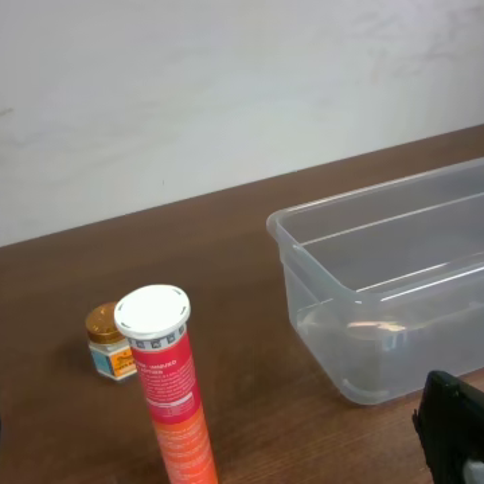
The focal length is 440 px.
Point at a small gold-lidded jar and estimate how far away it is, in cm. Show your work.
Location: (108, 342)
Endpoints: (96, 308), (120, 379)
Span in pixels = sqrt((120 - 96)^2 + (379 - 308)^2) = 75 px
Real span: about 5.9 cm
Distance = focal length * real span / span in pixels = 440 * 5.9 / 75 = 34.6 cm
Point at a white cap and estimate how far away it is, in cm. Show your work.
Location: (152, 309)
Endpoints: (116, 319), (189, 304)
Span in pixels = sqrt((189 - 116)^2 + (319 - 304)^2) = 75 px
Real span: about 3.1 cm
Distance = focal length * real span / span in pixels = 440 * 3.1 / 75 = 18.2 cm
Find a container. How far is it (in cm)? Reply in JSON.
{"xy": [463, 295], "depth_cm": 25.0}
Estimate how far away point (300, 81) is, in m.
0.64
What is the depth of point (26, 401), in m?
0.34
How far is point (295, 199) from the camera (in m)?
0.60
